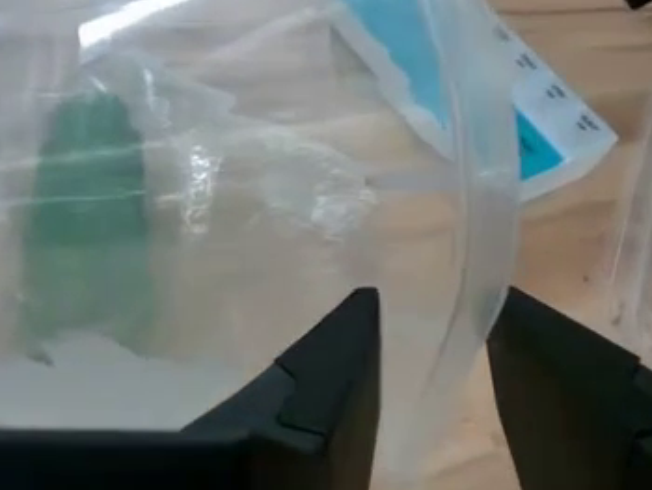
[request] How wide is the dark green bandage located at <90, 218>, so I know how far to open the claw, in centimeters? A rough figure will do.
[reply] Around 5 centimeters across.
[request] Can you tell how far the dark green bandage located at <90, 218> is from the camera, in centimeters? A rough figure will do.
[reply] 26 centimeters from the camera.
